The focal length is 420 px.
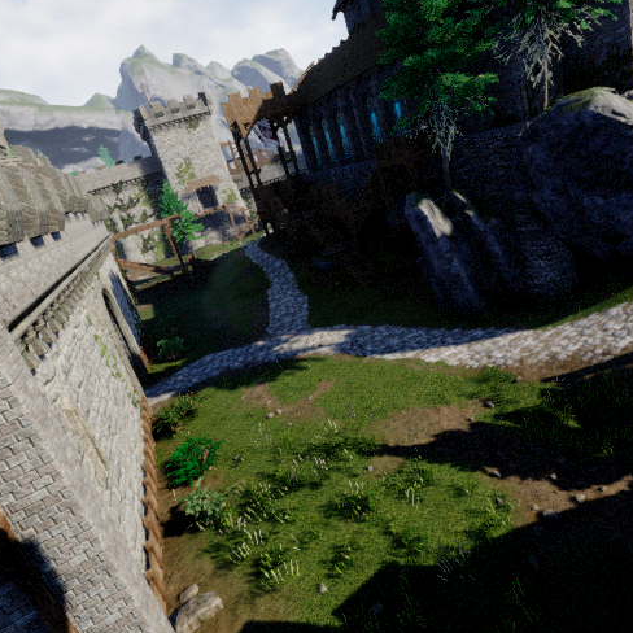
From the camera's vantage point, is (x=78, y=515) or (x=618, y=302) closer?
(x=78, y=515)

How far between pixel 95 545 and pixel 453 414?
11195mm

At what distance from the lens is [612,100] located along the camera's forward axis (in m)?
14.0

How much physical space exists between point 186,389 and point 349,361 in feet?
30.0

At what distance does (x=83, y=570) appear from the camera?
25.8 ft

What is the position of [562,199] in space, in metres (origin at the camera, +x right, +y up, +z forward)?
(9.92, 4.78, 16.48)

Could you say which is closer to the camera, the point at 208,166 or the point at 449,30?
the point at 449,30

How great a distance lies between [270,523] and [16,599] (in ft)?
21.1

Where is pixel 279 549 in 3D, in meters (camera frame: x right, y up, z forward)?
(-0.99, -6.17, 11.67)

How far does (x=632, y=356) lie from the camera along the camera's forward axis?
528 inches

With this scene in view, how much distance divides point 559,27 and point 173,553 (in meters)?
21.9

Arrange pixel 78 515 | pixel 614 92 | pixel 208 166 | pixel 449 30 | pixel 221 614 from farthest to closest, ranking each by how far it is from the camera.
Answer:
pixel 208 166
pixel 449 30
pixel 614 92
pixel 221 614
pixel 78 515

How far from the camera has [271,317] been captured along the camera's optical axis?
2827cm

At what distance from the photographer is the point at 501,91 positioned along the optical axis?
1926 centimetres

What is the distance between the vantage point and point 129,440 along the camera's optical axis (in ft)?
50.0

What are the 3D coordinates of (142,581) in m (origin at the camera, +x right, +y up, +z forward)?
(-3.65, -5.50, 9.15)

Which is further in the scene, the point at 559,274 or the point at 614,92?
the point at 559,274

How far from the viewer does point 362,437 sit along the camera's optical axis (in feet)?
49.4

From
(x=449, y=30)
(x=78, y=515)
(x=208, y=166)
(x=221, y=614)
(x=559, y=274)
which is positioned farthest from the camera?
(x=208, y=166)

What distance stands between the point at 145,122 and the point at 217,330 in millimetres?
47057

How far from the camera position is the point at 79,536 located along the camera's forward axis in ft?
25.2

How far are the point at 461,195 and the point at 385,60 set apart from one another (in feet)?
24.6

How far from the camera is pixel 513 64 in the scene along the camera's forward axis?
18.1 metres
